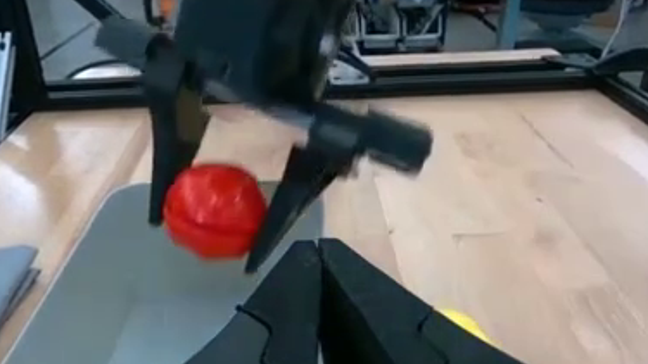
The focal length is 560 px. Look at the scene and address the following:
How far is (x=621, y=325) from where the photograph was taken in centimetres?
36.6

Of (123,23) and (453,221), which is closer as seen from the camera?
(123,23)

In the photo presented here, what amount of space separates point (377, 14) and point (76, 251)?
2170 millimetres

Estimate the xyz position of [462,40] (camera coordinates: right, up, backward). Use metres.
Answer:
(0.755, 0.787, -3.188)

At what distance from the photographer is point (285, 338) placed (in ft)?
0.218

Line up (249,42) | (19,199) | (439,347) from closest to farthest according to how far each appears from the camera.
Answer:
(439,347)
(249,42)
(19,199)

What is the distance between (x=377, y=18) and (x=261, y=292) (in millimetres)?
2361

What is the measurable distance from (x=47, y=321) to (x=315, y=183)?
0.499 feet

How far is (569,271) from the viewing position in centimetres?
41.2

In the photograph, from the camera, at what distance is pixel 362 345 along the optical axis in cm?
7.4

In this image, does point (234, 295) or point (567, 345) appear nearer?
point (567, 345)

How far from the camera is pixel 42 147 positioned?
0.604m

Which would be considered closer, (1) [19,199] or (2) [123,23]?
(2) [123,23]

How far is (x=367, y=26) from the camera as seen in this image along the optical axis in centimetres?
234.0

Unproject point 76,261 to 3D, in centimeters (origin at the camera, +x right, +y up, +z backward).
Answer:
(-14.0, -4.5, -30.5)

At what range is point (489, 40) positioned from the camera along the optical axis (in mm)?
3170

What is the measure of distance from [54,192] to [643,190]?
1.740 feet

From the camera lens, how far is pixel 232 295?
0.385 meters

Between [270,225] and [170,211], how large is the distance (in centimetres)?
5.4

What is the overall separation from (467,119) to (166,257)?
1.315ft

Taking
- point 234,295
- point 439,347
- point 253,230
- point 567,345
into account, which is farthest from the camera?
point 234,295

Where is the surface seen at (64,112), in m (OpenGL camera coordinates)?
(-0.341, 0.091, -0.701)

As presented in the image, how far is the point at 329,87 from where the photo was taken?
71.4 centimetres
